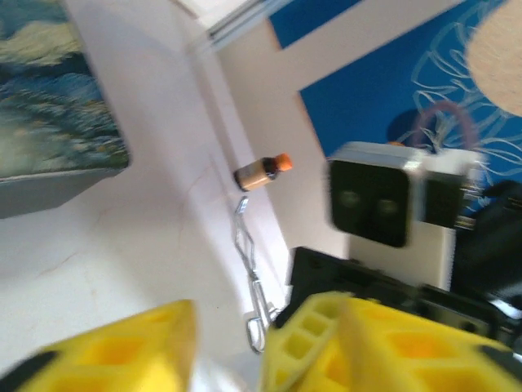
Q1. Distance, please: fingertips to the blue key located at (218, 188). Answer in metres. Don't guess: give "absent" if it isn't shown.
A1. absent

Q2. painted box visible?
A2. yes

